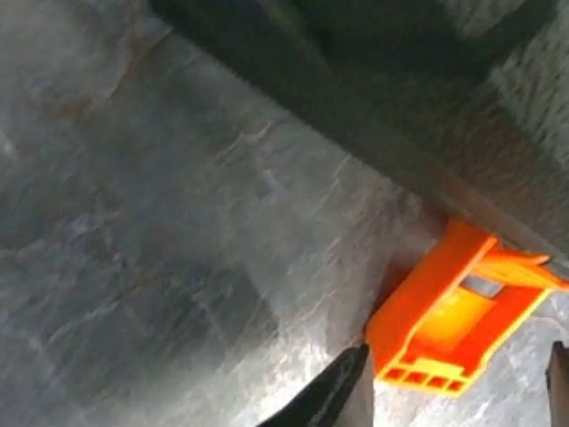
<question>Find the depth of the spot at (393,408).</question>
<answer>Depth: 182 millimeters.</answer>
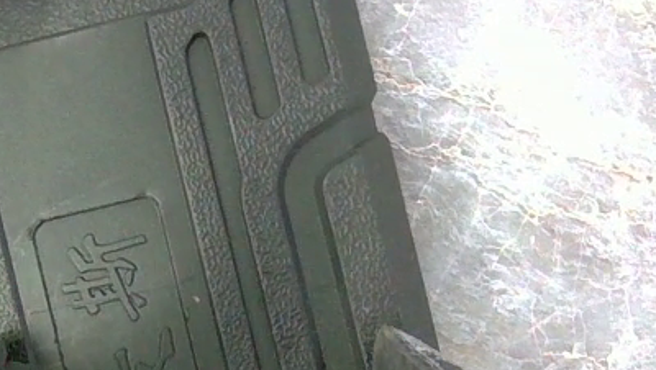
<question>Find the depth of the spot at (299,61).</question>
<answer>Depth: 161 millimeters.</answer>
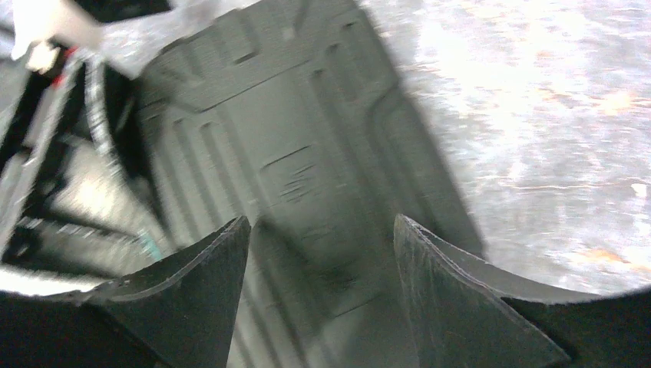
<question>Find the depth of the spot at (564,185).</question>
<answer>Depth: 213 millimeters.</answer>
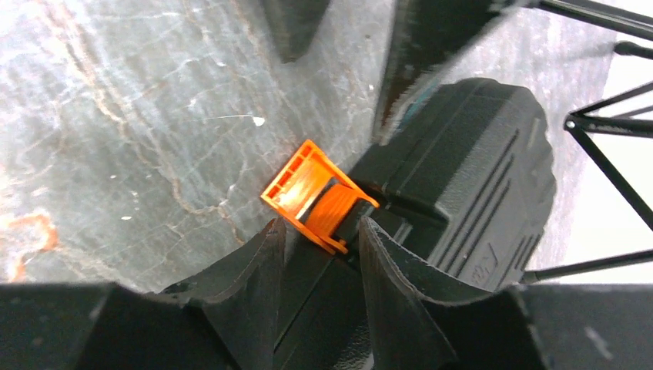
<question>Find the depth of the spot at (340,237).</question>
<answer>Depth: 160 millimeters.</answer>
